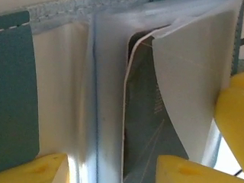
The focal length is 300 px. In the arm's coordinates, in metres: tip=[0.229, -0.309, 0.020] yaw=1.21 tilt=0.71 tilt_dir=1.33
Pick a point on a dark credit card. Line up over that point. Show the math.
Dark credit card: pixel (158, 129)
Where the gripper would land: (106, 164)
Error right in the image ≈ 0.019 m
Error up in the image ≈ 0.007 m
Image right, in the arm's axes = (cos(yaw), sin(yaw)) = (cos(1.21), sin(1.21)) = (0.353, 0.936)
Image up, in the arm's axes = (-sin(yaw), cos(yaw)) = (-0.936, 0.353)
Move = error right × image right + error up × image up = 0.019 × (0.353, 0.936) + 0.007 × (-0.936, 0.353) = (0.000, 0.020) m
Target = tip + move = (0.229, -0.309) + (0.000, 0.020) = (0.229, -0.289) m
Distance to move = √(0.000² + 0.020²) = 0.02000 m
Lined up already (within 0.02 m)? 0.02000 ≥ 0.02, so no
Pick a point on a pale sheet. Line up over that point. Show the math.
Pale sheet: pixel (193, 72)
Where the gripper would land: (106, 164)
Error right in the image ≈ 0.036 m
Error up in the image ≈ 0.022 m
Image right, in the arm's axes = (cos(yaw), sin(yaw)) = (cos(1.21), sin(1.21)) = (0.353, 0.936)
Image up, in the arm's axes = (-sin(yaw), cos(yaw)) = (-0.936, 0.353)
Move = error right × image right + error up × image up = 0.036 × (0.353, 0.936) + 0.022 × (-0.936, 0.353) = (-0.008, 0.041) m
Target = tip + move = (0.229, -0.309) + (-0.008, 0.041) = (0.221, -0.268) m
Distance to move = √((-0.008)² + 0.041²) = 0.042 m
Lined up already (within 0.02 m)? 0.042 ≥ 0.02, so no
